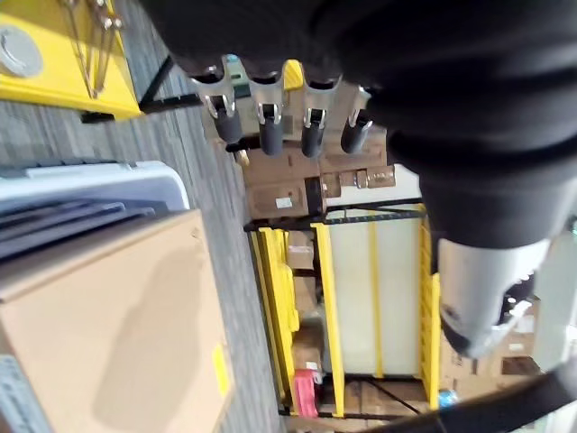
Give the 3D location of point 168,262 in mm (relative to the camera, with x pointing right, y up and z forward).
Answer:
(-194, -41, 417)

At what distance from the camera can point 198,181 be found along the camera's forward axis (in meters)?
1.346

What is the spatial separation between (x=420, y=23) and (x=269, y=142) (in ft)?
0.461

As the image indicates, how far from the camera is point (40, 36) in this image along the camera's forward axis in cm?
47.1

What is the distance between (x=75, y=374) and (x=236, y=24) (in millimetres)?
343

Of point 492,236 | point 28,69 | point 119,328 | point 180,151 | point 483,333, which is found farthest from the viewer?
point 180,151

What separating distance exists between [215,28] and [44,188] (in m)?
0.356

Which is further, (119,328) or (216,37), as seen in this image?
(119,328)

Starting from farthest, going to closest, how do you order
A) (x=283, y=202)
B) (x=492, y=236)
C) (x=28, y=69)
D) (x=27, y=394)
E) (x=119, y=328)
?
(x=283, y=202) > (x=28, y=69) > (x=119, y=328) > (x=27, y=394) > (x=492, y=236)

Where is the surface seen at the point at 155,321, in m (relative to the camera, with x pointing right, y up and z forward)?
(-0.195, -0.120, 0.383)

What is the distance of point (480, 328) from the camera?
0.265 feet

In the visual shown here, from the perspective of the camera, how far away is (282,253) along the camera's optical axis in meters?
1.919

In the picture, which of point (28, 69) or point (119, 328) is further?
point (28, 69)

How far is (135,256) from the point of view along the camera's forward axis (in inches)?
13.93

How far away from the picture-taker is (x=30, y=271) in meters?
0.247

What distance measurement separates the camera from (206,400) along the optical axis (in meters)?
0.497

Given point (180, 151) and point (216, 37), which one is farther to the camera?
point (180, 151)

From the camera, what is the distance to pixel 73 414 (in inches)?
10.51

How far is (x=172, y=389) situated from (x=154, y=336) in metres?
0.090

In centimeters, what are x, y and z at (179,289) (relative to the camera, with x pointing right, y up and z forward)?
(-18.6, -8.7, 44.1)

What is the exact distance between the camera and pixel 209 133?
144.2cm

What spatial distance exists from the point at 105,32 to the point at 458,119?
2.658 ft

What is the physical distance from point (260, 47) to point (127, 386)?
39.0cm
